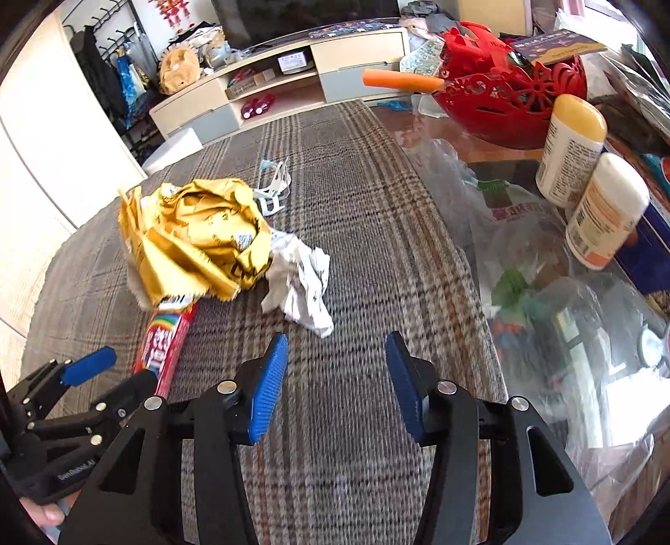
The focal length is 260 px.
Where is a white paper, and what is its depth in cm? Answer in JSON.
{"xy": [302, 289], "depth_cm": 13.9}
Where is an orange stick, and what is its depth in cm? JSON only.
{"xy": [401, 82], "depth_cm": 21.4}
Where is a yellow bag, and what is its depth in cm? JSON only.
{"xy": [196, 234], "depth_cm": 11.9}
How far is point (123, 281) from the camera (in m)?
0.24
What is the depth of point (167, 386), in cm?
14.3
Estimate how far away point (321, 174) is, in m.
0.24
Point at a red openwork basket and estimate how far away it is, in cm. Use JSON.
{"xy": [503, 109], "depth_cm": 15.9}
